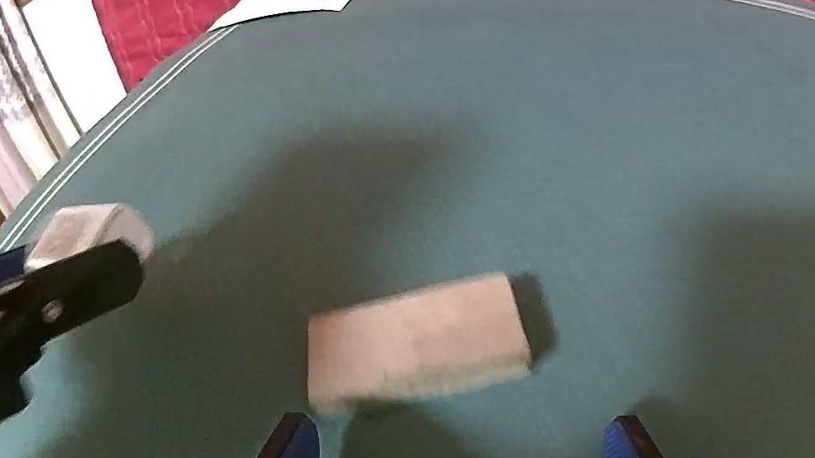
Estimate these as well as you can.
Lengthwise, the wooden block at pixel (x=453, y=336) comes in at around 6 centimetres.
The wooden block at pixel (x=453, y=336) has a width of 3 centimetres.
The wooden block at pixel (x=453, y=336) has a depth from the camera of 13 centimetres.
